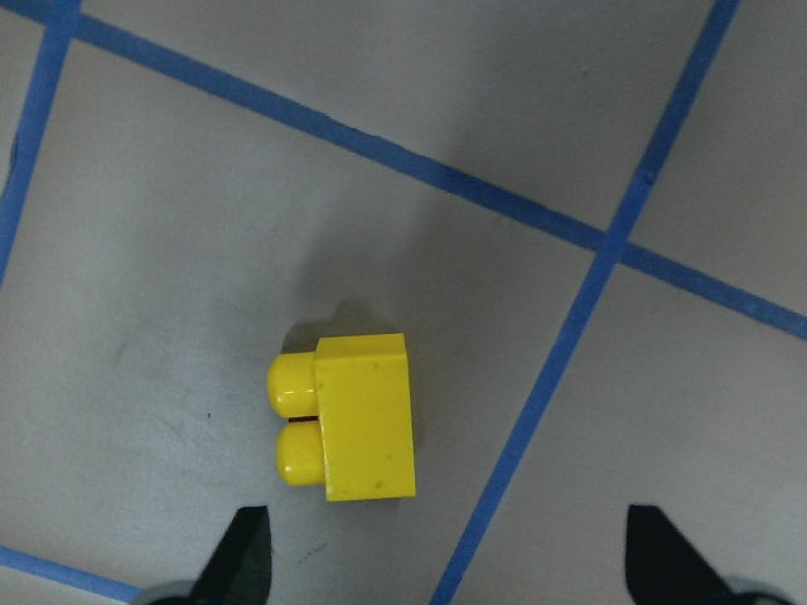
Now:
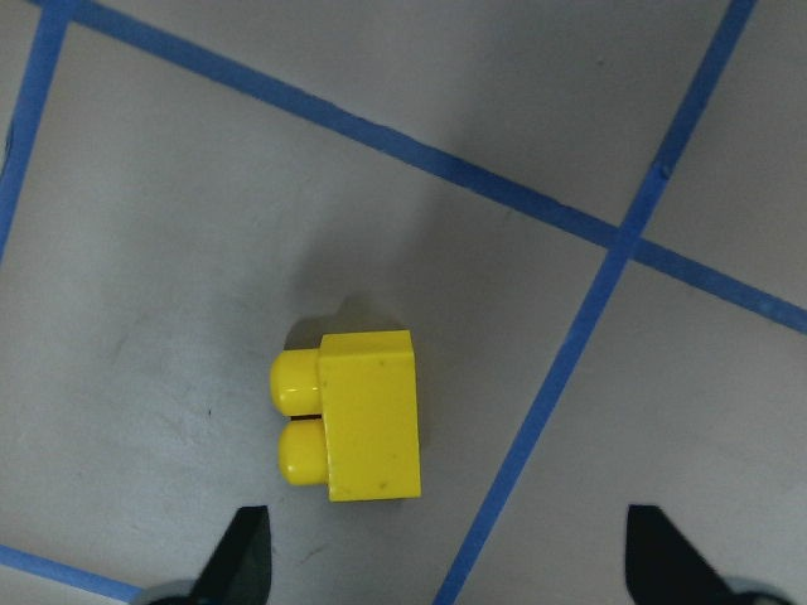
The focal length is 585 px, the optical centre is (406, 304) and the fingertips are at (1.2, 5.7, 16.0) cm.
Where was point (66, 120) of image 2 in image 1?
[67, 133]
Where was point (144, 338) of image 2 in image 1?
[144, 343]
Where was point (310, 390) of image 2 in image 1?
[307, 392]
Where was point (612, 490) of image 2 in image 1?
[606, 490]
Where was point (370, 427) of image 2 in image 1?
[365, 425]
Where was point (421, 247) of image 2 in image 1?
[413, 254]
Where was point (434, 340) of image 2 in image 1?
[427, 343]
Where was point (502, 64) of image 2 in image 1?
[490, 75]
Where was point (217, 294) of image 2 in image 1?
[215, 299]
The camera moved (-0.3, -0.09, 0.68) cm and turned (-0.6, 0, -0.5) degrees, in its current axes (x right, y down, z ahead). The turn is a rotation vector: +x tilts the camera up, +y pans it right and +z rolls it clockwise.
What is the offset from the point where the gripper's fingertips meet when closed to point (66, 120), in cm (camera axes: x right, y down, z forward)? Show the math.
In image 1: (67, 133)
Lens distortion: small
Without the rotation = (67, 133) rotated by (0.6, 0, 0.5) degrees = (67, 123)
Disparity in y = 123 - 120 = 3 px, too small to triangulate
Depth by eye ≈ 22.5 cm
Right of the camera = (x - centre x) × depth / focal length = (66 - 406) × 22.5 / 585 = -13.1 cm
Down from the camera = (y - centre y) × depth / focal length = (120 - 304) × 22.5 / 585 = -7.1 cm
Offset = (right, down, depth) - fingertips = (-13.1, -7.1, 22.5) - (1.2, 5.7, 16.0) = (-14.3, -12.8, 6.5) cm
Between the fingers? no
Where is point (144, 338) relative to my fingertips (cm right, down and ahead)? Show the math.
In image 1: (144, 343)
Lens distortion: small
Without the rotation = (144, 343) rotated by (0.6, 0, 0.5) degrees = (144, 335)
Disparity in y = 335 - 338 = -3 px, too small to triangulate
Depth by eye ≈ 24.8 cm
Right of the camera = (x - centre x) × depth / focal length = (144 - 406) × 24.8 / 585 = -11.1 cm
Down from the camera = (y - centre y) × depth / focal length = (338 - 304) × 24.8 / 585 = 1.4 cm
Offset = (right, down, depth) - fingertips = (-11.1, 1.4, 24.8) - (1.2, 5.7, 16.0) = (-12.3, -4.3, 8.8) cm
Between the fingers? no
